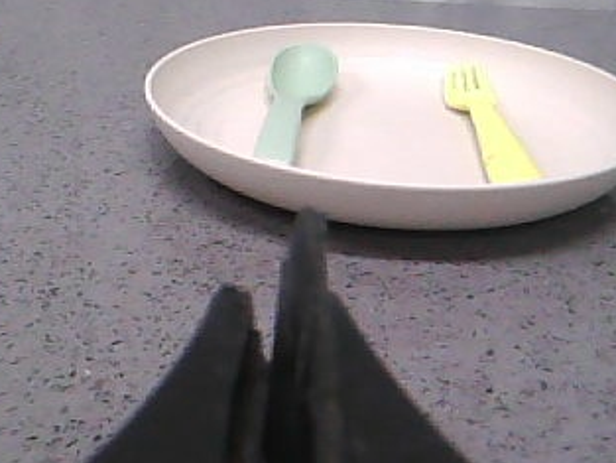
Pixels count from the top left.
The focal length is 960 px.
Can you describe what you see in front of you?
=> A pale oval-looking dish sits on a grey speckled surface, holding a light green spoon and a yellow fork. Dark, blurry gripper fingers reach up from the bottom of the view.
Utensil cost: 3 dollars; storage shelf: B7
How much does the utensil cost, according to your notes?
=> The utensil costs 3 dollars.
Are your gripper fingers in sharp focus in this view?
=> No, they're blurry.
Now find how far the grey-green spoon at <290, 95> is from the plate at <404, 194>.
=> Approximately 147 mm.
How far away from the viewer does the grey-green spoon at <290, 95> sit?
=> Its depth is about 465 mm.
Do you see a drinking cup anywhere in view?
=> No, there isn't one.
I'd like the distance from the camera to the plate at <404, 194>.
=> About 335 mm from the camera.
Pixel <239, 276> is how far from the camera?
=> Somewhere near 338 mm.
